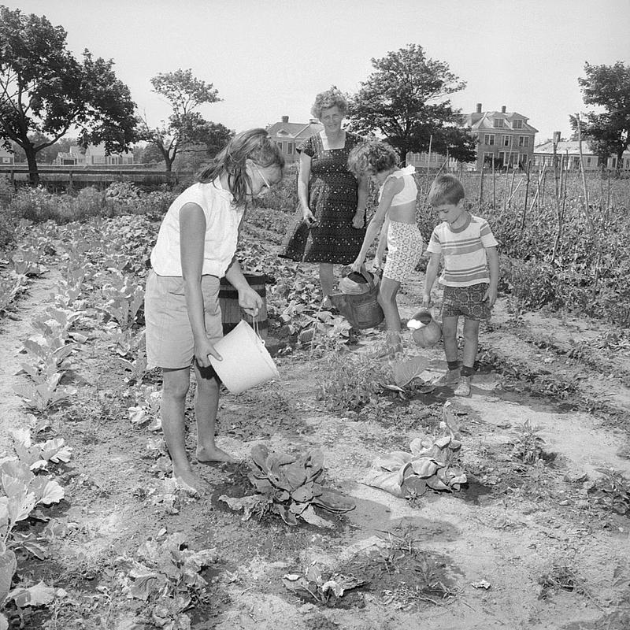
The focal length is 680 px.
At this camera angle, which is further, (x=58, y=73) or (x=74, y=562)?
(x=58, y=73)

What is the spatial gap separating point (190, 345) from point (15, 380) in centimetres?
195

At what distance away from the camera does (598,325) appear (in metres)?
5.66

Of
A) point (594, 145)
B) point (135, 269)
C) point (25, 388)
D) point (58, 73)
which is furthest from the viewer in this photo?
point (594, 145)

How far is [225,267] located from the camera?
266 centimetres

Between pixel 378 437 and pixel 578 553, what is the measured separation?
119 centimetres

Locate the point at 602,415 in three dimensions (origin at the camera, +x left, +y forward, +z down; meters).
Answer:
(-1.52, 3.63, 0.53)

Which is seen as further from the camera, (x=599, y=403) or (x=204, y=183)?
(x=599, y=403)

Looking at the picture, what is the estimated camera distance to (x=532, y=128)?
211 ft

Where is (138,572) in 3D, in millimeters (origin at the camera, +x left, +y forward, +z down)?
(531, 2059, 775)

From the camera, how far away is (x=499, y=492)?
2791 mm

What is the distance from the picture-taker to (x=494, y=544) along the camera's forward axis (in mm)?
2410

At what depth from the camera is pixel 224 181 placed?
2.57 m

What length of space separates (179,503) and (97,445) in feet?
2.60

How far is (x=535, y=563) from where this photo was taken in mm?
2293

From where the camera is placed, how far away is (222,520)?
8.32 feet

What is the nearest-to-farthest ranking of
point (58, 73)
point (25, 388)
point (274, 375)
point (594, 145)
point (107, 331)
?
point (274, 375) → point (25, 388) → point (107, 331) → point (58, 73) → point (594, 145)

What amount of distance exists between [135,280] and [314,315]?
6.73 feet

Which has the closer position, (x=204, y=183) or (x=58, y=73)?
(x=204, y=183)

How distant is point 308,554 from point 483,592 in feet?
1.94

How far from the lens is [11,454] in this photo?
9.85 ft

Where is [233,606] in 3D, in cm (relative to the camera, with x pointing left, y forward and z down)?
(25, 208, 89)

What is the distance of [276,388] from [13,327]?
247 centimetres
